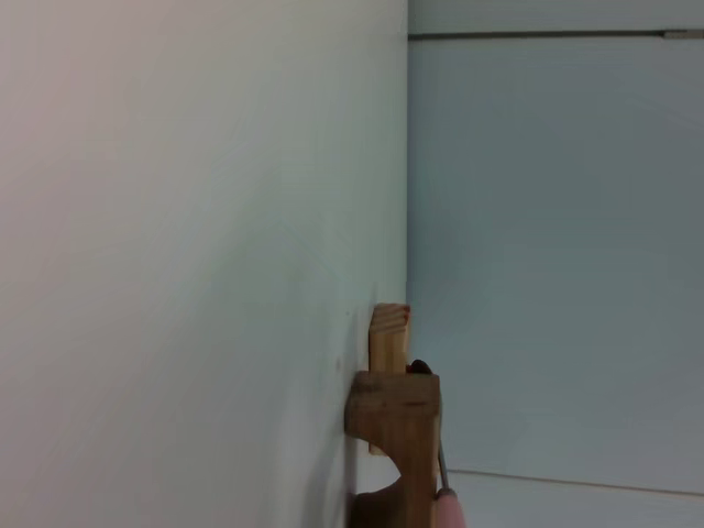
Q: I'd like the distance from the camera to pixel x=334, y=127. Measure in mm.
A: 188 millimeters
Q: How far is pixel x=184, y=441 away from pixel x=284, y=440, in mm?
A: 54 millimeters
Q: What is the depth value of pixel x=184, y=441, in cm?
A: 8.7 centimeters
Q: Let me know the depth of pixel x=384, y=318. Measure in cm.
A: 28.7 centimeters
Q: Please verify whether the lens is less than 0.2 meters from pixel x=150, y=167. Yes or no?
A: Yes
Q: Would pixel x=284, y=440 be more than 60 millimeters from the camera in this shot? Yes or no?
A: Yes
